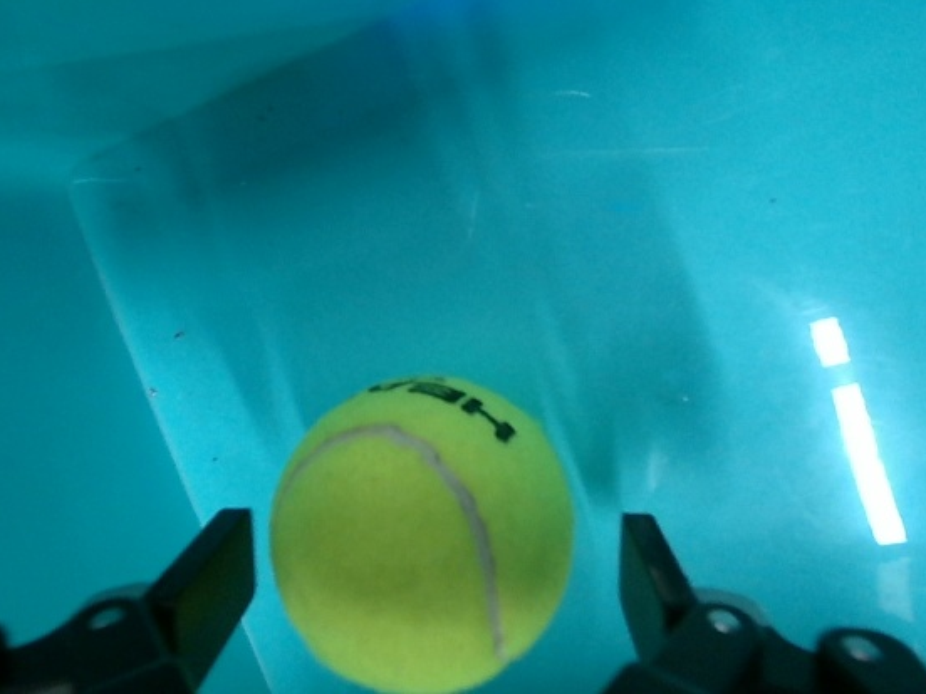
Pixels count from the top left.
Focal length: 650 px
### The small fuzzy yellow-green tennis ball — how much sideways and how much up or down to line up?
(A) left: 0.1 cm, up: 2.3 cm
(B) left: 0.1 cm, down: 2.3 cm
A

